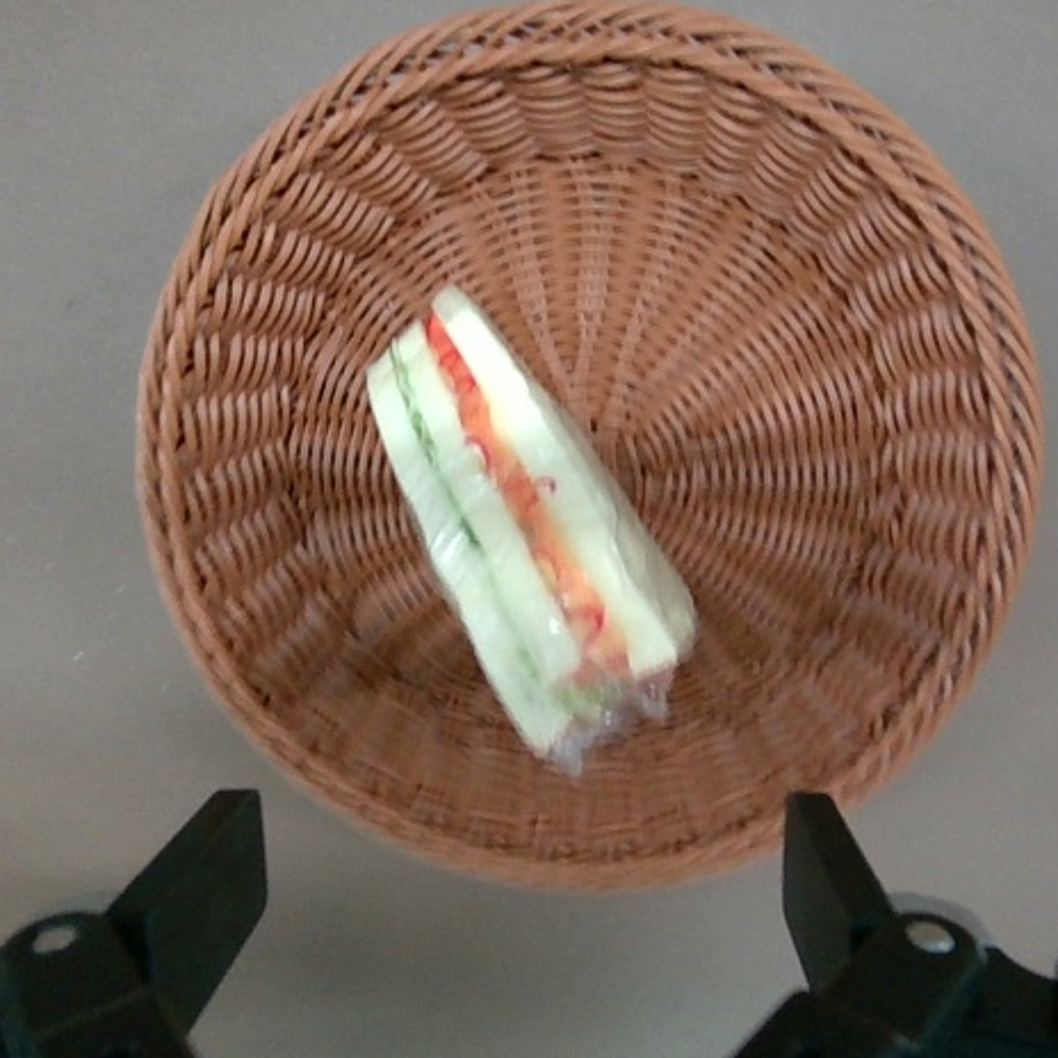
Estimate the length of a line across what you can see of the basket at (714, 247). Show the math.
Physical size ≈ 28.8 cm
Edges: (140, 443), (1038, 443)
Size in pixels = 1038 - 140 = 898 px
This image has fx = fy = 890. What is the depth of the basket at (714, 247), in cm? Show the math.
Depth = focal length × physical size / size in pixels = 890 × 28.8 / 898 = 28.5 cm
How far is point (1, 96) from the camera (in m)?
0.31
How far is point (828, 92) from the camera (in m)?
0.26
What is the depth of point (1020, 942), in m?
0.39
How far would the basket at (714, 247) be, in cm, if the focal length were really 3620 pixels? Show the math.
Depth = focal length × physical size / size in pixels = 3620 × 28.8 / 898 = 116.1 cm
